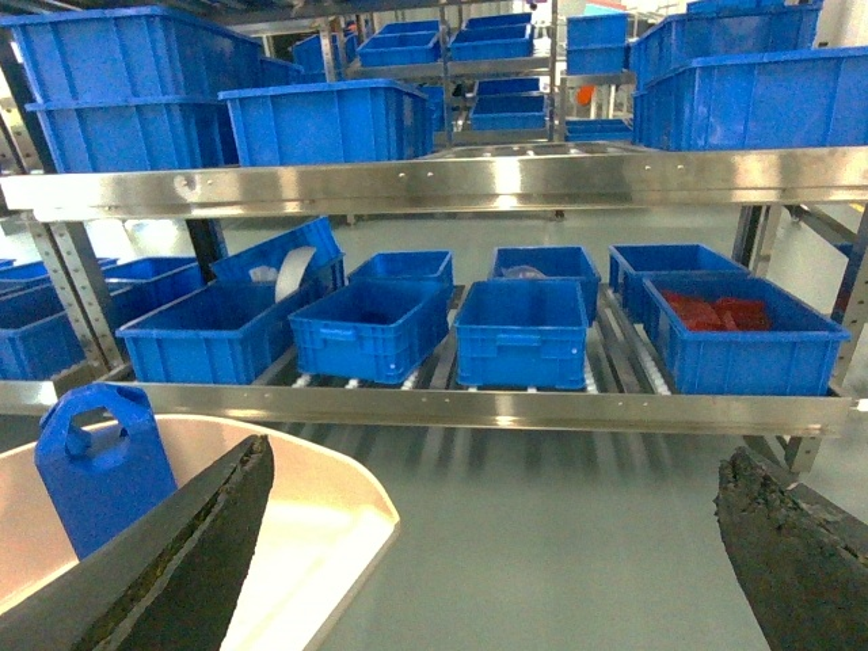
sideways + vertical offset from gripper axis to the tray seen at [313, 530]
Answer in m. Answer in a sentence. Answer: Aligning the claw with the tray seen at [313, 530] in the gripper's own frame takes 0.075 meters left and 0.150 meters down.
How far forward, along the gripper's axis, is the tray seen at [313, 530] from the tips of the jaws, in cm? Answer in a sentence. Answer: The tray seen at [313, 530] lies ahead of the gripper tips, along the gripper axis, by 10.8 centimeters.
